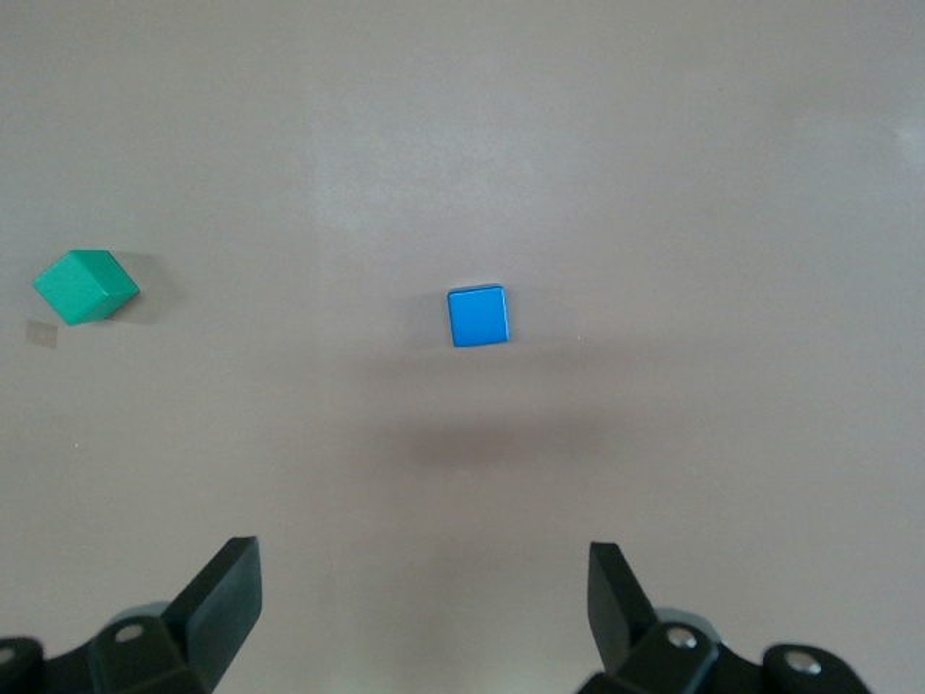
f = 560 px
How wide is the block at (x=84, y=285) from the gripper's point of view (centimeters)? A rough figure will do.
7 cm.

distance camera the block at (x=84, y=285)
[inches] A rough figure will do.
19 in.

